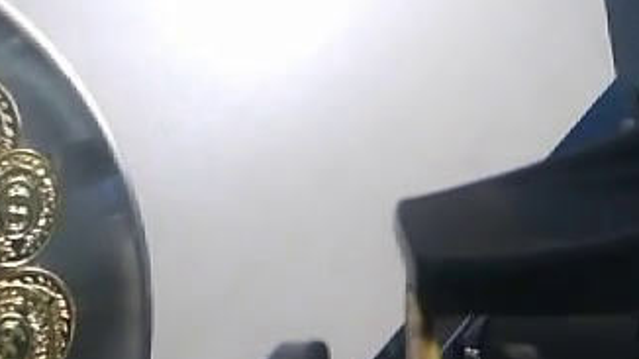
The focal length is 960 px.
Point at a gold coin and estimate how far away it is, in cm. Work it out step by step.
Position in the image: (12, 199)
Endpoints: (11, 152), (11, 265)
Span in pixels = 265 - 152 = 113 px
Real span: about 3.3 cm
Distance from the camera = focal length * real span / span in pixels = 960 * 3.3 / 113 = 28.0 cm
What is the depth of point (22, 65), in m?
0.285
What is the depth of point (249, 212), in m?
0.385
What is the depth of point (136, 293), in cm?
32.4
